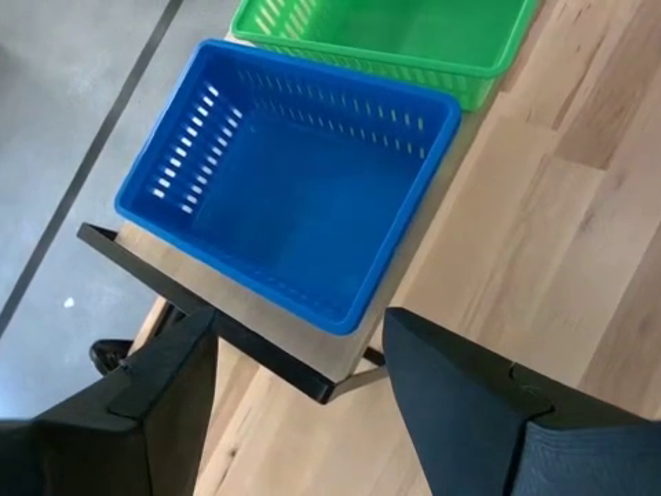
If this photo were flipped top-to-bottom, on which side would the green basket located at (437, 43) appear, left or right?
Right
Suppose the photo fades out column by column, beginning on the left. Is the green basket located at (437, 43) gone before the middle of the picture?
No
